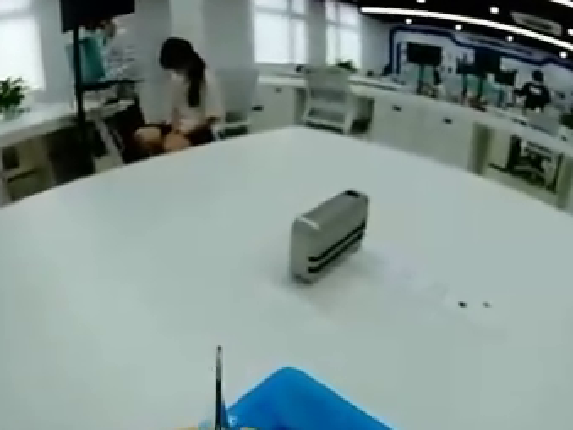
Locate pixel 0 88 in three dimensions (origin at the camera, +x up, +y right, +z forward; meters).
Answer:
(1.101, -2.151, 2.035)

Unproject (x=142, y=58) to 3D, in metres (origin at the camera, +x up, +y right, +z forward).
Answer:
(2.009, -1.677, 3.914)

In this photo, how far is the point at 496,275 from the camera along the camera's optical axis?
0.396m

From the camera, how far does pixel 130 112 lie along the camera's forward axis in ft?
6.933

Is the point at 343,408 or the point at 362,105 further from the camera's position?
the point at 362,105

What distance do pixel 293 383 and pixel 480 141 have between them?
269.8 centimetres

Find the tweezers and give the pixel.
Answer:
(217, 408)

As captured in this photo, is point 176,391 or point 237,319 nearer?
point 176,391

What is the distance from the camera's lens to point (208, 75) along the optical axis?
6.441 ft

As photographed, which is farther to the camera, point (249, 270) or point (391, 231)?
point (391, 231)

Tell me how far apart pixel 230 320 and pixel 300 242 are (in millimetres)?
99

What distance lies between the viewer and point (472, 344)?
28.6 centimetres

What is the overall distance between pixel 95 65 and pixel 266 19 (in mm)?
4313

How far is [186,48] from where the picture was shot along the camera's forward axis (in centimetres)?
181.2

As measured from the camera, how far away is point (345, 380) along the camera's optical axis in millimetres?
247

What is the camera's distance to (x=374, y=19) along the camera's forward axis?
6.384m

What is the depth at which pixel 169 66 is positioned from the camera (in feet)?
5.982

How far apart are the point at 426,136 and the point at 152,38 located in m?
3.472
